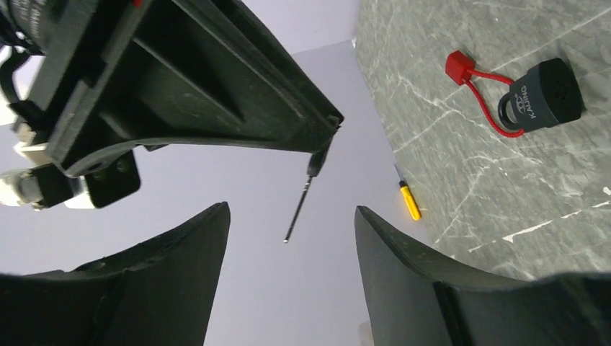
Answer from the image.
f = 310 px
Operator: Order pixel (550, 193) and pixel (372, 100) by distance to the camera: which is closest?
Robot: pixel (550, 193)
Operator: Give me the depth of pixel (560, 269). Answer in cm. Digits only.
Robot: 33.8
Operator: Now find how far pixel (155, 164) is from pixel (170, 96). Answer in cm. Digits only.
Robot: 75.5
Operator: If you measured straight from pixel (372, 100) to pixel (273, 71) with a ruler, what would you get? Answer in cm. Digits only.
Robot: 76.3
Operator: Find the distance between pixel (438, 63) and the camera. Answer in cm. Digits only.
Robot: 47.4
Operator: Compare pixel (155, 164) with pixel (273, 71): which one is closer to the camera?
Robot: pixel (273, 71)
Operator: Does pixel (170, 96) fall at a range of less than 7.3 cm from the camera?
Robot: no
